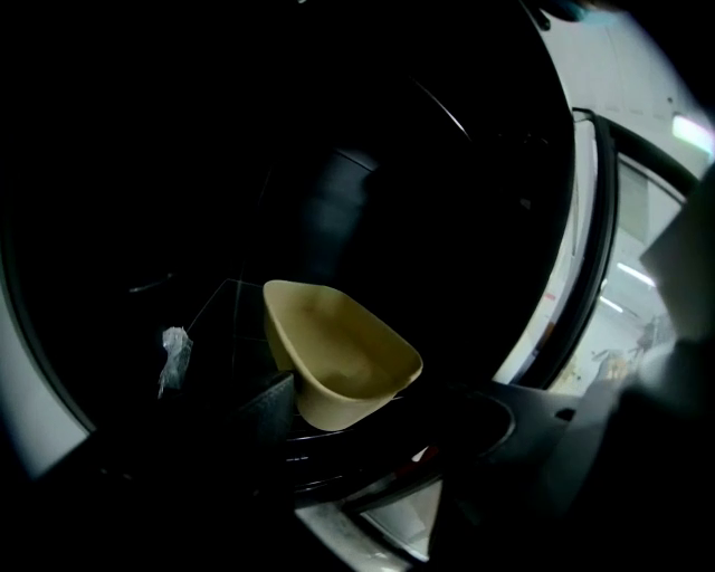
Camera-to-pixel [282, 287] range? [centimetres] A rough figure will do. 15 centimeters
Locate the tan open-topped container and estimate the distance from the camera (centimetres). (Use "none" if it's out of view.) [341, 358], 14 centimeters
